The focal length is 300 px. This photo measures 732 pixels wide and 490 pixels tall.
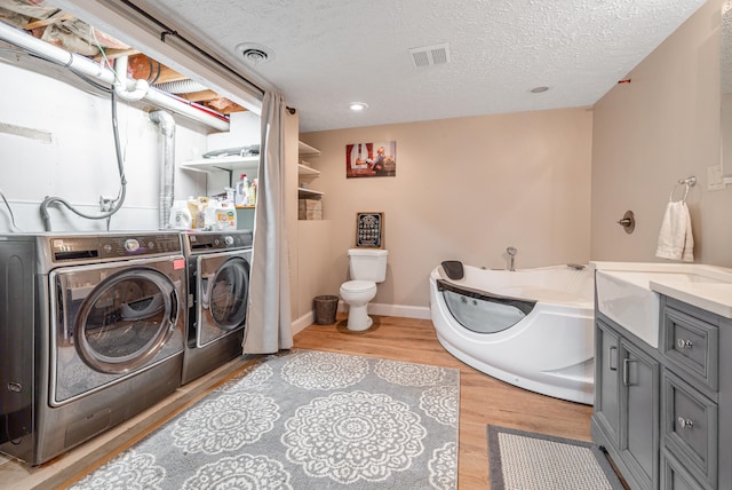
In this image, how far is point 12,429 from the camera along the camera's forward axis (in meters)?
1.30

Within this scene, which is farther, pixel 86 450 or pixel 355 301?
pixel 355 301

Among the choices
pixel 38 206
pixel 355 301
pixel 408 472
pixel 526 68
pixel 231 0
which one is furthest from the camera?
pixel 355 301

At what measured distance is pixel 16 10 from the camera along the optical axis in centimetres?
160

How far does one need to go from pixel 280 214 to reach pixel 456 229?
6.13 ft

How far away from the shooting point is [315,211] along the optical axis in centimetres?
338

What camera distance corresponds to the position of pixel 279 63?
209cm

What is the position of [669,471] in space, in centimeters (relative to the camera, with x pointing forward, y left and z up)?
(90, -90, -67)

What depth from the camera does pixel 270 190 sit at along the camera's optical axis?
2271mm

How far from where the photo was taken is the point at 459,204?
127 inches

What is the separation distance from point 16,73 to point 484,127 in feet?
11.5

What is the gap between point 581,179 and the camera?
114 inches

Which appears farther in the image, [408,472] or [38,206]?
[38,206]

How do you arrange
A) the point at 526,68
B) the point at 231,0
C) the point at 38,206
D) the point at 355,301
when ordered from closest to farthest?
the point at 231,0 < the point at 38,206 < the point at 526,68 < the point at 355,301

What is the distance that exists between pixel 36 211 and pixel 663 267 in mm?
3401

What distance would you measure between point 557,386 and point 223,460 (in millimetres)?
1867

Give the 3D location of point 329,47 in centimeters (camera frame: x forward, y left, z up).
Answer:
(190, 23, 124)

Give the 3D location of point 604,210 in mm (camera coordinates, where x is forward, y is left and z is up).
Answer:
(2629, -2077, 304)

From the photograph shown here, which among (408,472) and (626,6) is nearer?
(408,472)

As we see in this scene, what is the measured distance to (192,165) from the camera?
271 cm

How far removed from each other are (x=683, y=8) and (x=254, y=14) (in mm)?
2254

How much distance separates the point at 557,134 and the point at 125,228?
3880mm

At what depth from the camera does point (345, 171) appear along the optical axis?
140 inches
